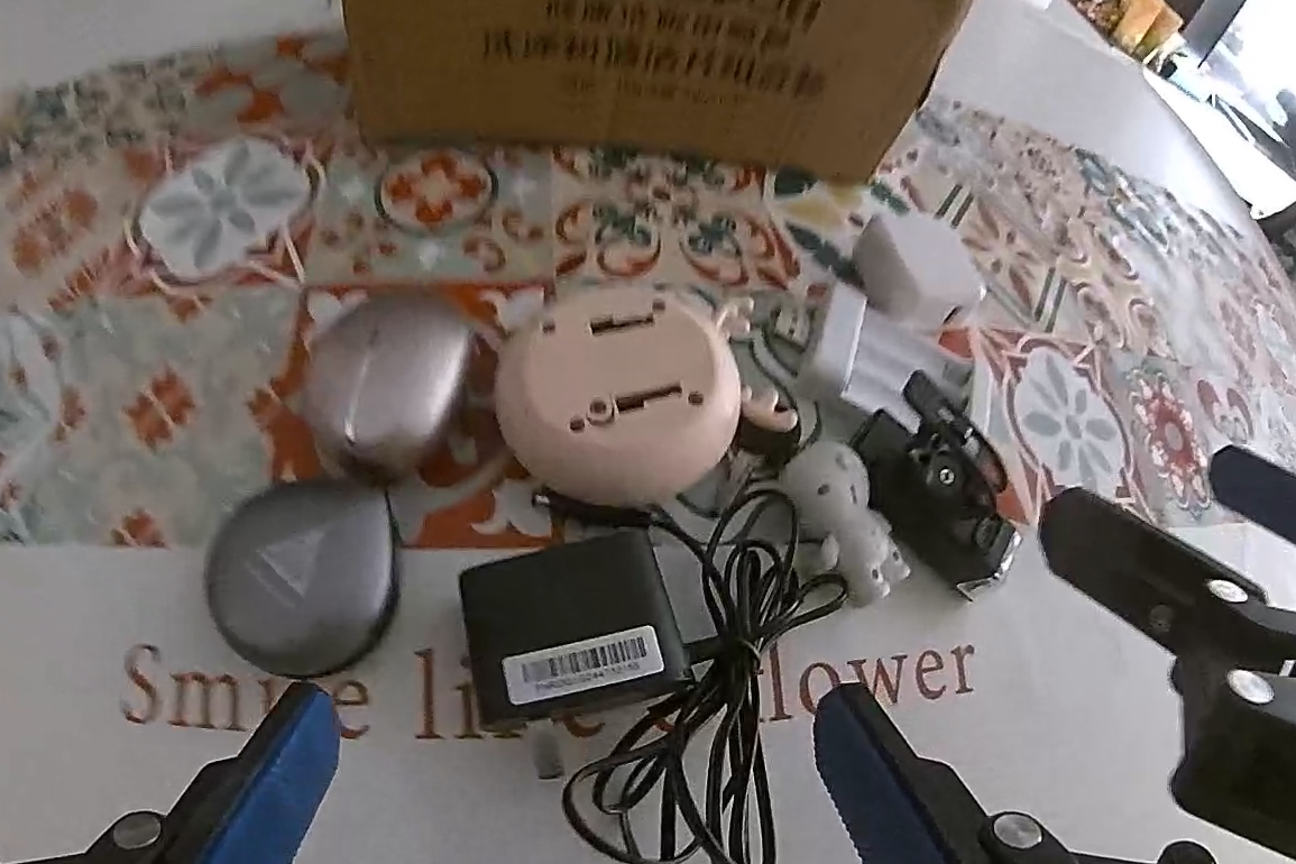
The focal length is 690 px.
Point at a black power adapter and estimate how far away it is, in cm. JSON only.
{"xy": [573, 626], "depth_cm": 16.6}
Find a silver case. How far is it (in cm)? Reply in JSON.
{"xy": [388, 385], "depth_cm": 18.7}
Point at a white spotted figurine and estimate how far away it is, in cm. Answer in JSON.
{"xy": [848, 520], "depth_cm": 19.3}
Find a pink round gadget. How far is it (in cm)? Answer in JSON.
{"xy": [618, 396], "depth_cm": 18.5}
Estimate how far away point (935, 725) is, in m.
0.20
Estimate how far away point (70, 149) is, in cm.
25.0
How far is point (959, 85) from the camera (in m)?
0.35
